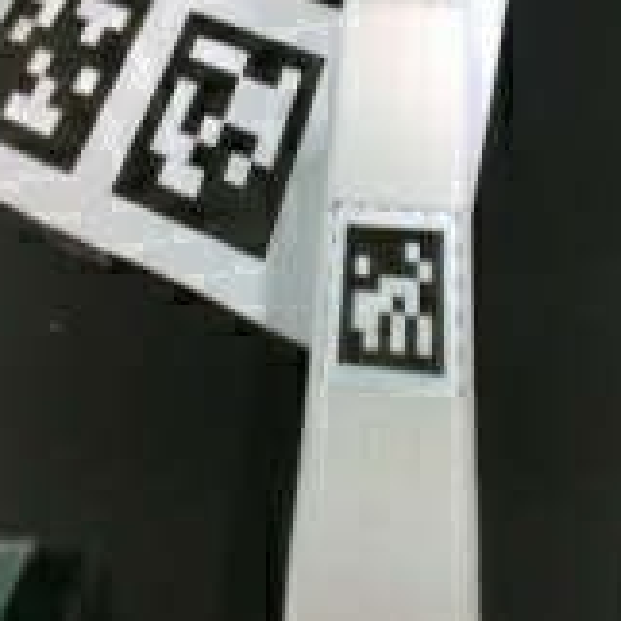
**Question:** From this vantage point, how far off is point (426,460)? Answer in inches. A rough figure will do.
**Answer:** Close to 4 inches.

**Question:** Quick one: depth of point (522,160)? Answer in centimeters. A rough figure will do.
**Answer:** Around 17 centimeters.

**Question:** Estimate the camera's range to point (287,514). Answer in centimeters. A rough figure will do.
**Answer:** Somewhere near 14 centimeters.

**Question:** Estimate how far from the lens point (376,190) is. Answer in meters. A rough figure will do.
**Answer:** The depth is 0.13 meters.

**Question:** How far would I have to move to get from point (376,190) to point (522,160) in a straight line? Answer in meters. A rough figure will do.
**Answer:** It's about 0.06 meters.

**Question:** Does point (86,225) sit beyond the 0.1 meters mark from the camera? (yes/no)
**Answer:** yes

